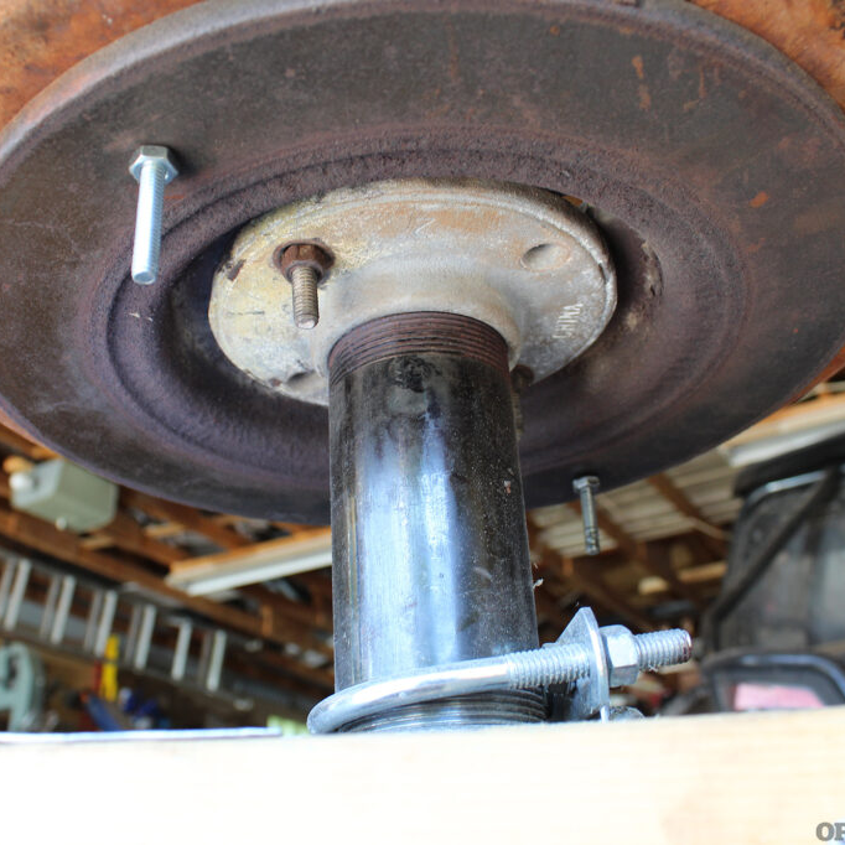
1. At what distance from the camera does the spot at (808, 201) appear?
44.2 cm
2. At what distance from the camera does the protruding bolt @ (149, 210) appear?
40.7 cm
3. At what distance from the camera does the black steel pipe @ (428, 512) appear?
48.3 cm
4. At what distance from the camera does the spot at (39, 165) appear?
41.1 cm
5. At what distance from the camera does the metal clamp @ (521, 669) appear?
43.5 cm
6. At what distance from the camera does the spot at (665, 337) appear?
54.0 cm
